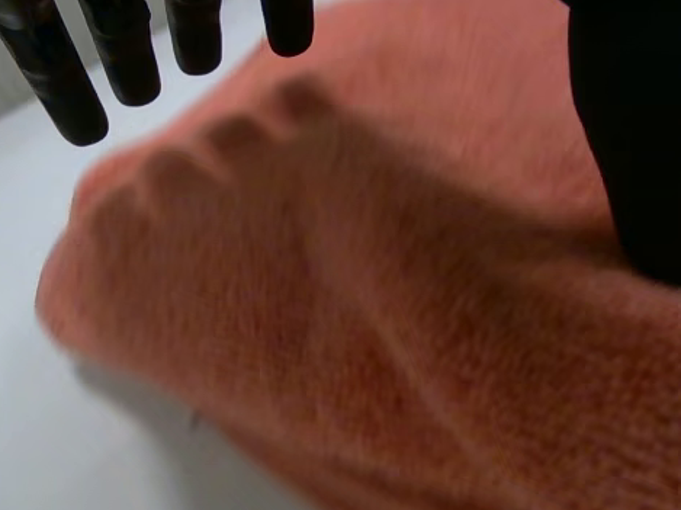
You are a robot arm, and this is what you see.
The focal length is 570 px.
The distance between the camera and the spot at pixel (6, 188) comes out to 37.3 cm.
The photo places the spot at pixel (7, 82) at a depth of 57.3 cm.
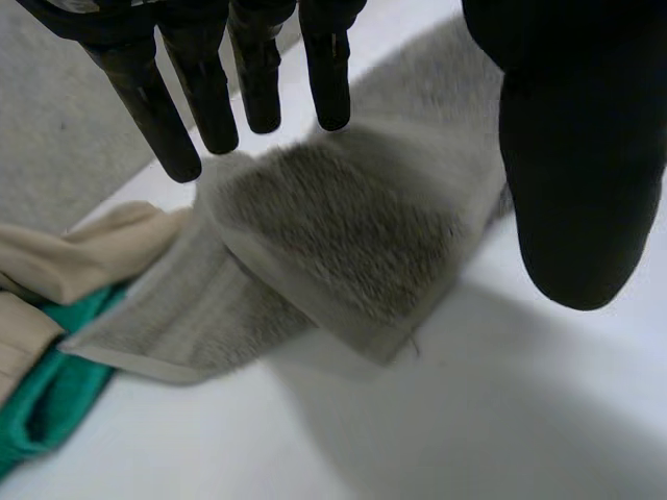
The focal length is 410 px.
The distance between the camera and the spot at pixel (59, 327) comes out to 24.2 cm.
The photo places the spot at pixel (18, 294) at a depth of 26.1 cm.
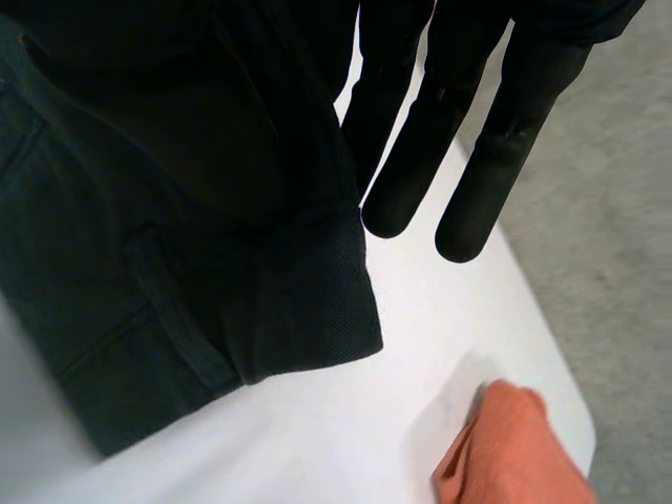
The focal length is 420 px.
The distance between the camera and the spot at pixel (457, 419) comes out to 41.3 cm.
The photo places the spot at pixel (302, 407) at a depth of 29.3 cm.
